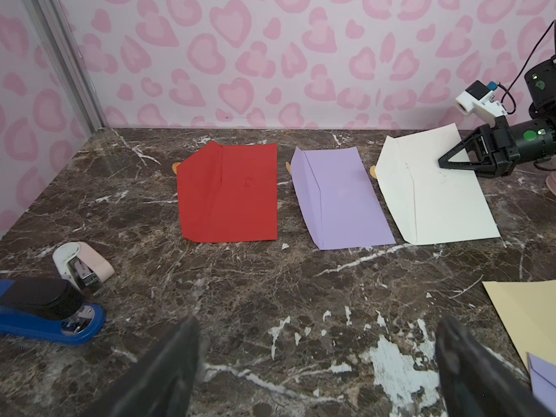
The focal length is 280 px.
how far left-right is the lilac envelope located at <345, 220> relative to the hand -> right by 4.5 centimetres
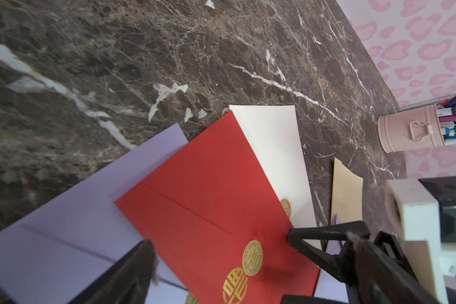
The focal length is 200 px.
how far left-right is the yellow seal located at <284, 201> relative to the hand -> right by 3.3 centimetres
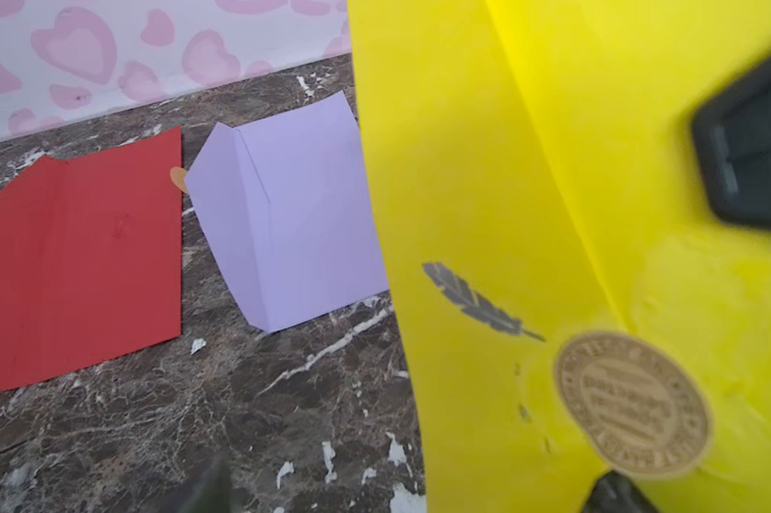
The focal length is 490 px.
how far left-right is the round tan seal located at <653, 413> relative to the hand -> right by 4.0 centimetres
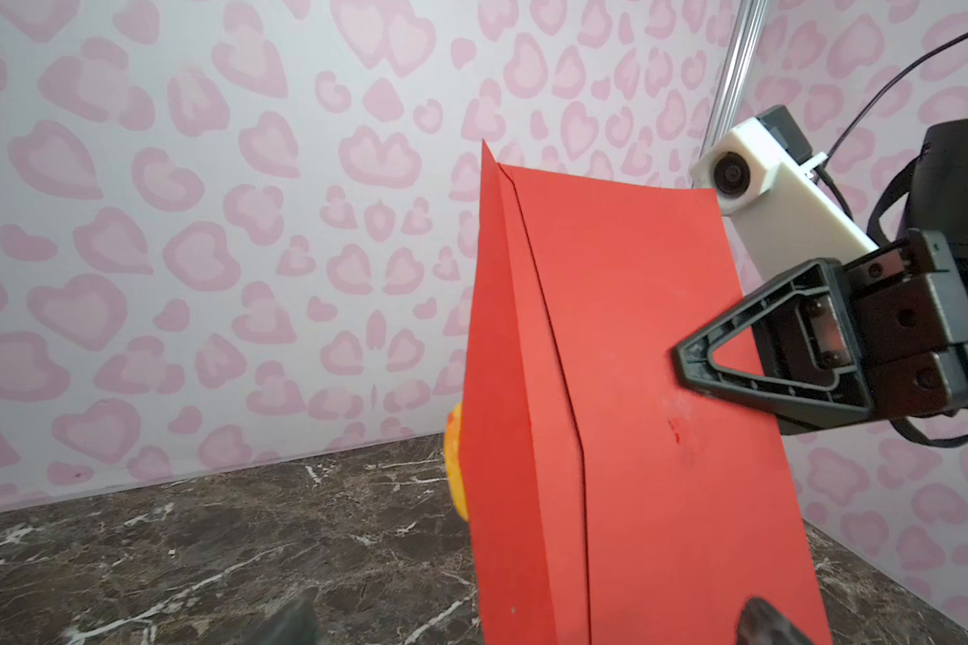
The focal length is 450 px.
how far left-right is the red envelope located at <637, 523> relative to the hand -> right by 3.6 centimetres
